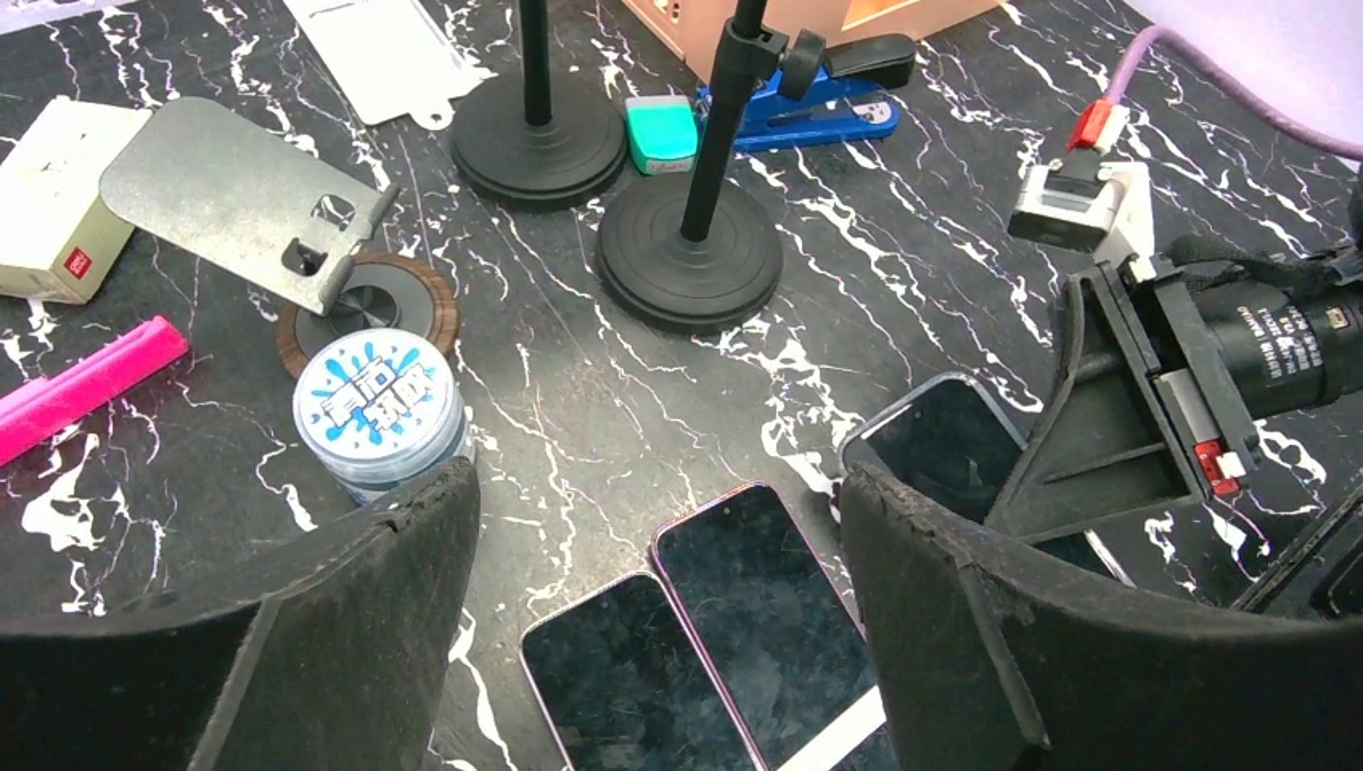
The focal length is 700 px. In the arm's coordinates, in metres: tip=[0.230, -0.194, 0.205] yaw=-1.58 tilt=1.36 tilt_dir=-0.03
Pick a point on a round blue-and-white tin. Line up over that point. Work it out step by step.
Round blue-and-white tin: pixel (381, 421)
Spot straight below the gripper: (613, 621)
Error right in the image ≈ -0.100 m
Error up in the image ≈ 0.066 m
Image right, in the arm's axes = (cos(yaw), sin(yaw)) = (cos(-1.58), sin(-1.58)) = (-0.009, -1.000)
Image up, in the arm's axes = (-sin(yaw), cos(yaw)) = (1.000, -0.009)
Move = error right * image right + error up * image up = -0.100 * (-0.009, -1.000) + 0.066 * (1.000, -0.009) = (0.067, 0.099) m
New position = tip + move = (0.230, -0.194) + (0.067, 0.099) = (0.297, -0.095) m
Length of the move = sqrt(0.067^2 + 0.099^2) = 0.120 m
Lined up before moving (within 0.02 m)? 0.120 >= 0.02, so no
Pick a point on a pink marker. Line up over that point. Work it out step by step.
Pink marker: pixel (49, 402)
Spot straight below the gripper: (613, 621)
Error right in the image ≈ -0.268 m
Error up in the image ≈ 0.091 m
Image right, in the arm's axes = (cos(yaw), sin(yaw)) = (cos(-1.58), sin(-1.58)) = (-0.009, -1.000)
Image up, in the arm's axes = (-sin(yaw), cos(yaw)) = (1.000, -0.009)
Move = error right * image right + error up * image up = -0.268 * (-0.009, -1.000) + 0.091 * (1.000, -0.009) = (0.093, 0.267) m
New position = tip + move = (0.230, -0.194) + (0.093, 0.267) = (0.323, 0.073) m
Length of the move = sqrt(0.093^2 + 0.267^2) = 0.283 m
Lined up before moving (within 0.02 m)? 0.283 >= 0.02, so no
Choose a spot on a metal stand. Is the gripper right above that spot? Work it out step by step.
Metal stand: pixel (542, 148)
Spot straight below the gripper: (613, 621)
Error right in the image ≈ -0.055 m
Error up in the image ≈ 0.277 m
Image right, in the arm's axes = (cos(yaw), sin(yaw)) = (cos(-1.58), sin(-1.58)) = (-0.009, -1.000)
Image up, in the arm's axes = (-sin(yaw), cos(yaw)) = (1.000, -0.009)
Move = error right * image right + error up * image up = -0.055 * (-0.009, -1.000) + 0.277 * (1.000, -0.009) = (0.277, 0.053) m
New position = tip + move = (0.230, -0.194) + (0.277, 0.053) = (0.507, -0.141) m
Length of the move = sqrt(0.277^2 + 0.053^2) = 0.282 m
Lined up (within 0.02 m)? 0.282 >= 0.02, so no
